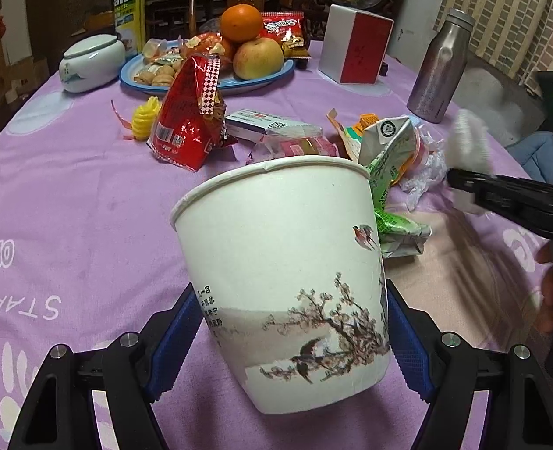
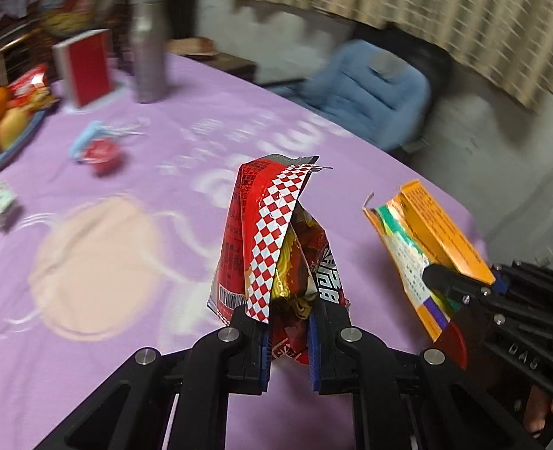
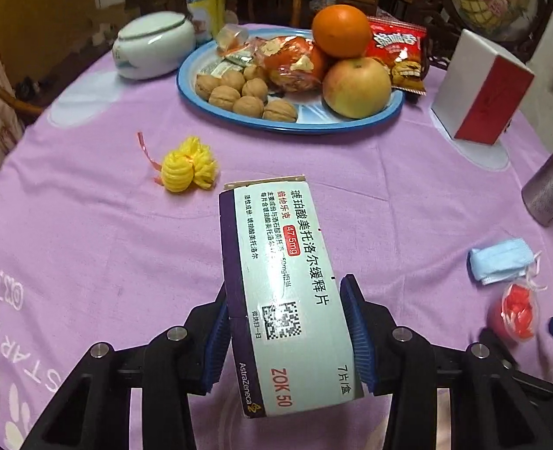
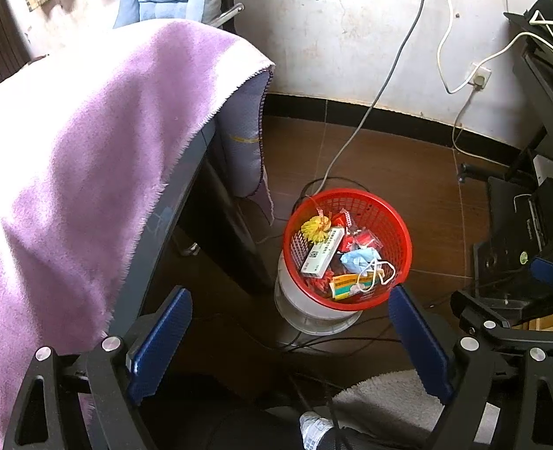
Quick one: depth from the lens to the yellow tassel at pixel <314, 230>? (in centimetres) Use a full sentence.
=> The yellow tassel at pixel <314, 230> is at a depth of 45.8 centimetres.
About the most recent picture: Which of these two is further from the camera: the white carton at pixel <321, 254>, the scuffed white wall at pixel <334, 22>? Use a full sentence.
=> As for the white carton at pixel <321, 254> and the scuffed white wall at pixel <334, 22>, the farther away is the scuffed white wall.
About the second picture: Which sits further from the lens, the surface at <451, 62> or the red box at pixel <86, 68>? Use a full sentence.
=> Of the red box at pixel <86, 68> and the surface at <451, 62>, the camera is farther from the surface at <451, 62>.
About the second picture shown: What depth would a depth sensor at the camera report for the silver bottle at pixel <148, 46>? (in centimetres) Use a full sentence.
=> Looking through the camera, the silver bottle at pixel <148, 46> is about 33.0 centimetres away.
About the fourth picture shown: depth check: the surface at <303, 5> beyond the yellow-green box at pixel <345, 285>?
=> yes
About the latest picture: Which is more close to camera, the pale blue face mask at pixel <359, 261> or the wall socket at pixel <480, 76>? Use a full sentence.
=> In the comparison between the pale blue face mask at pixel <359, 261> and the wall socket at pixel <480, 76>, the closer to the camera is the pale blue face mask.
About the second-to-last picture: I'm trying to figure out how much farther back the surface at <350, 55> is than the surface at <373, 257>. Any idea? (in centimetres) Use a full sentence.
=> Along the optical axis, the surface at <350, 55> is offset behind the surface at <373, 257> by 5.0 centimetres.
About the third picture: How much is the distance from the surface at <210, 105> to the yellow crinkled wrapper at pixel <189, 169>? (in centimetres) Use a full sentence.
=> Measured in 3D, the distance from the surface at <210, 105> to the yellow crinkled wrapper at pixel <189, 169> is 9.9 centimetres.
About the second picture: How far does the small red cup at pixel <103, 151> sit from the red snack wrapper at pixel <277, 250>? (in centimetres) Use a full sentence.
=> The 3D distance between the red snack wrapper at pixel <277, 250> and the small red cup at pixel <103, 151> comes to 29.7 centimetres.
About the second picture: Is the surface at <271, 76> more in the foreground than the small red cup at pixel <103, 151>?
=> no
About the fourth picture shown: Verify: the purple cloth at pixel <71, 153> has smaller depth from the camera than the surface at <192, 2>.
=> yes
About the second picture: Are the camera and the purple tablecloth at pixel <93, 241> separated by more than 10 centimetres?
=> yes
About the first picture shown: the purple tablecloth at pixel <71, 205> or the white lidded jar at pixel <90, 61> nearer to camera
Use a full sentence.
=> The nearer to the camera, of the purple tablecloth at pixel <71, 205> and the white lidded jar at pixel <90, 61>, is the purple tablecloth.
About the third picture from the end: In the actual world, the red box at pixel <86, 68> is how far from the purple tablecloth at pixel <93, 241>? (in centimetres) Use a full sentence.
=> distance from the red box at pixel <86, 68> to the purple tablecloth at pixel <93, 241> is roughly 38.0 centimetres
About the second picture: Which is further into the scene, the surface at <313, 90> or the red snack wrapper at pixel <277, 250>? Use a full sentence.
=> As for the surface at <313, 90> and the red snack wrapper at pixel <277, 250>, the farther away is the surface at <313, 90>.
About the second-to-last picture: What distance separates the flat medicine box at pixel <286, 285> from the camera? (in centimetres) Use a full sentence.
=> The depth of the flat medicine box at pixel <286, 285> is 10.6 centimetres.
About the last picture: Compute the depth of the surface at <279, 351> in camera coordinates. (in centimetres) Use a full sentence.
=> Seen from the camera, the surface at <279, 351> lies at a depth of 73.5 centimetres.
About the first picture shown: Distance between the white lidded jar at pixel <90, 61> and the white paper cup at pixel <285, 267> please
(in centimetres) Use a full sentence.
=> The actual distance between the white lidded jar at pixel <90, 61> and the white paper cup at pixel <285, 267> is close to 48.5 centimetres.
